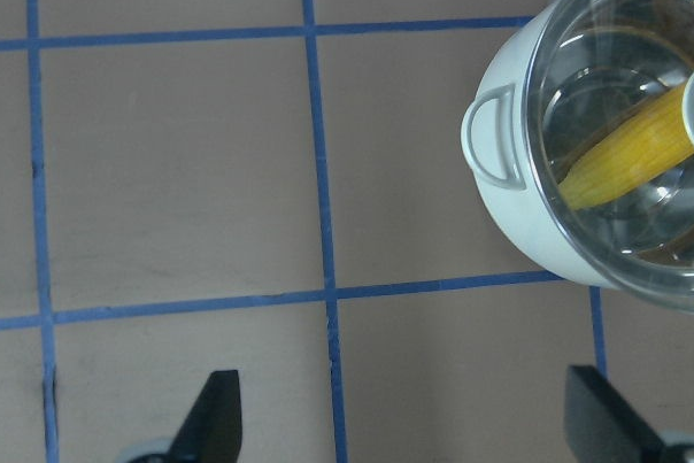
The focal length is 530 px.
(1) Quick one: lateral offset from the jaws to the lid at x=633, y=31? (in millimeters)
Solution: Right: 206 mm.
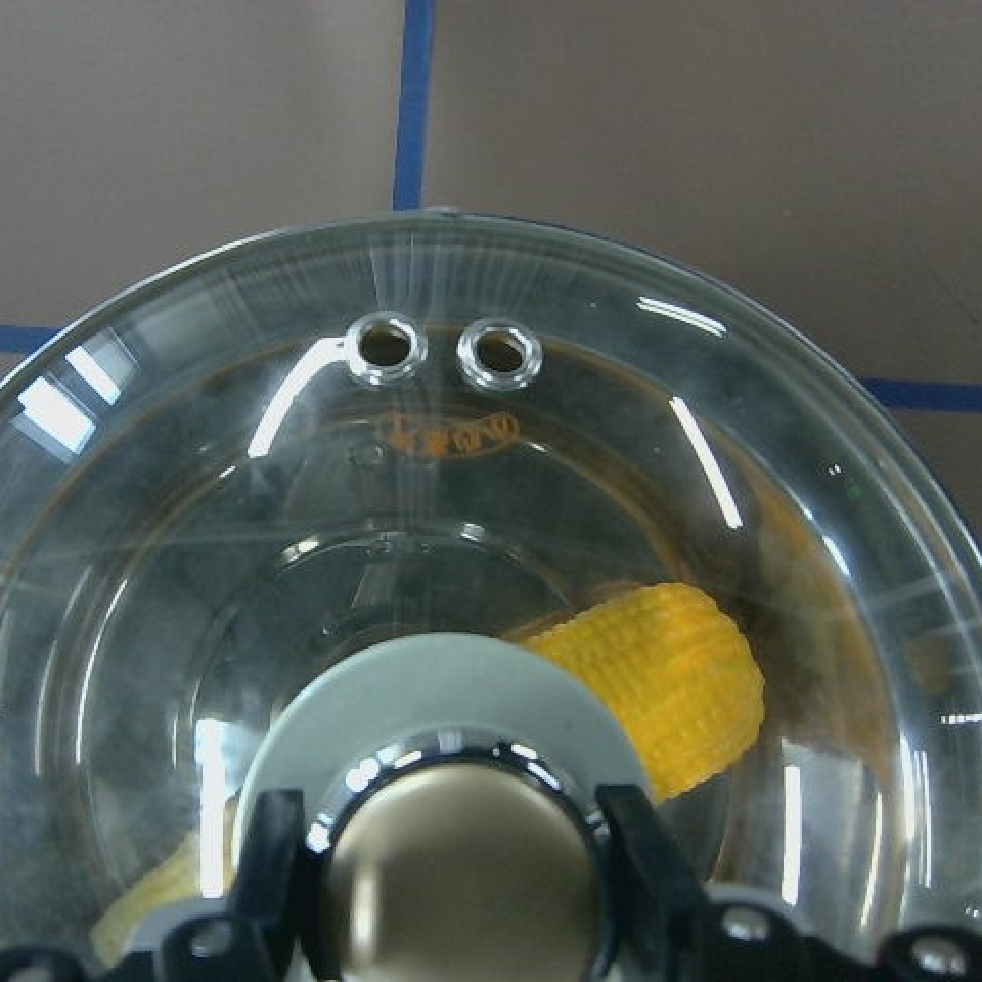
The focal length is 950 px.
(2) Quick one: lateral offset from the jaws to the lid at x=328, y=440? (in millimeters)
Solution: Left: 25 mm.
